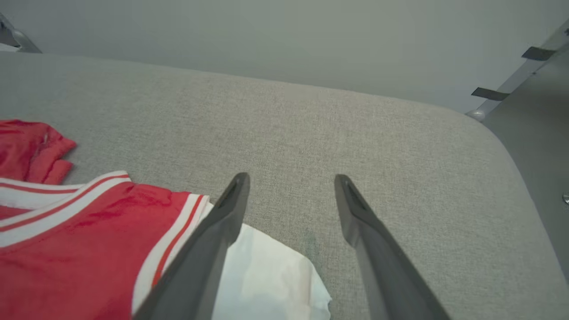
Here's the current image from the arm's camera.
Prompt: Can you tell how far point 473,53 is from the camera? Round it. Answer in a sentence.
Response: It's roughly 14 inches from the lens.

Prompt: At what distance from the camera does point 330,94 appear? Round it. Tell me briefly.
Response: Approximately 12 inches.

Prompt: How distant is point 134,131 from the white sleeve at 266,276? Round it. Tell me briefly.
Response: Estimated: 8 inches.

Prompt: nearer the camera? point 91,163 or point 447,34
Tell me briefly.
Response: Point 91,163, it seems.

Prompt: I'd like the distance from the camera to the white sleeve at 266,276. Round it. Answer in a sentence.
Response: Its depth is about 6 inches.

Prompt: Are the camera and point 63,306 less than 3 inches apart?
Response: No

